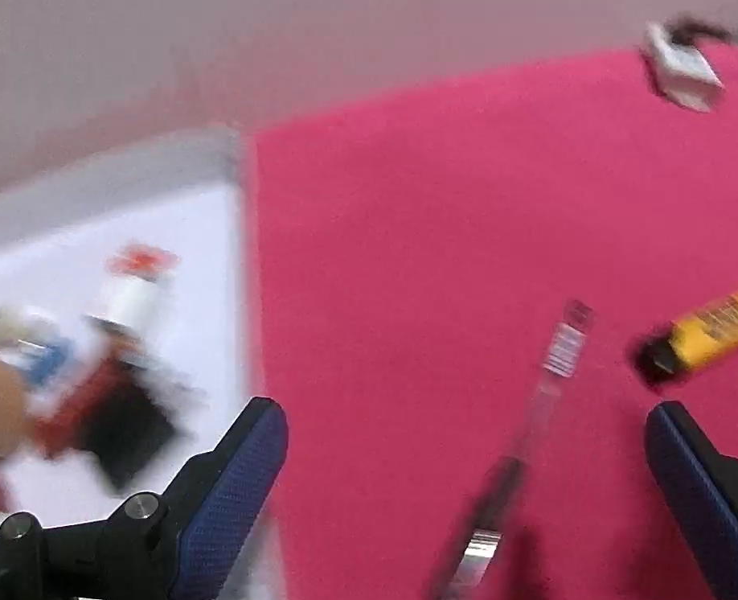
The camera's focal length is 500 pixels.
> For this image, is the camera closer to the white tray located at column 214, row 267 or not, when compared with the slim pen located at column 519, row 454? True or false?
False.
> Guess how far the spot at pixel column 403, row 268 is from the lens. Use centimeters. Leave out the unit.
25.0
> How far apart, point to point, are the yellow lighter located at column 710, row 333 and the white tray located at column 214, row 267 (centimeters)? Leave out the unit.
25.2
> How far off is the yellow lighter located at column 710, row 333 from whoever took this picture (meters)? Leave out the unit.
0.179
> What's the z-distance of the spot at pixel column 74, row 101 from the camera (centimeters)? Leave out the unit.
29.3
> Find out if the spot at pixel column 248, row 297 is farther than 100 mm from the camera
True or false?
True.
